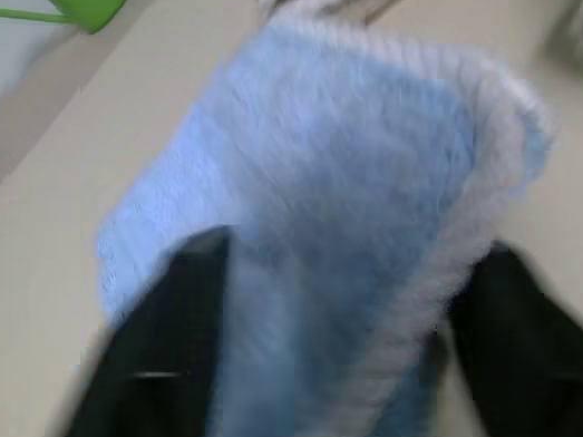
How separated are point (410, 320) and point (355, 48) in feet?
0.227

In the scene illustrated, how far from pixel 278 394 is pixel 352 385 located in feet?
0.060

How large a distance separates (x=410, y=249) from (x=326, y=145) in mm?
36

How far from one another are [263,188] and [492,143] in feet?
0.199

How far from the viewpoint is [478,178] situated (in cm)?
7.5

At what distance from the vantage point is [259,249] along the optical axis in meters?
0.111

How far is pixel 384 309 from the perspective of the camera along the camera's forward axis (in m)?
0.080

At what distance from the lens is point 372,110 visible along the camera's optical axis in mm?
100

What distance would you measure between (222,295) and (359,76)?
6.2 centimetres

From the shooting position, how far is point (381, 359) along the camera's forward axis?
75mm

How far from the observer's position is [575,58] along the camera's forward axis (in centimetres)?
13.7

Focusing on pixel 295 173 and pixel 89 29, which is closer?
pixel 295 173

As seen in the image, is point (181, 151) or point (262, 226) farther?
point (181, 151)

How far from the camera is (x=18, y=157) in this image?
408mm

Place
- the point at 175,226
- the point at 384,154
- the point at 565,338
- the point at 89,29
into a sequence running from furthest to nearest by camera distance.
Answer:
the point at 89,29, the point at 175,226, the point at 384,154, the point at 565,338

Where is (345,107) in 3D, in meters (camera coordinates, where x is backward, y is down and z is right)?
(-0.106, -0.027, 0.013)

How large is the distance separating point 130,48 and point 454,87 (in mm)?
340

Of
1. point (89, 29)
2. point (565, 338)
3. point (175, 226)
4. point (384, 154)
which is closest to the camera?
point (565, 338)

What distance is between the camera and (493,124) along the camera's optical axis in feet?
0.252

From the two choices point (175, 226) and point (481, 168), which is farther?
point (175, 226)

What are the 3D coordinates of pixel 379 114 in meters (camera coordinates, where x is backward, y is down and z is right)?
(-0.098, -0.023, 0.020)

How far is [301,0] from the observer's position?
20.5cm

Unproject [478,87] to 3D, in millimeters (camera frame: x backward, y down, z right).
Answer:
(-82, -25, 35)
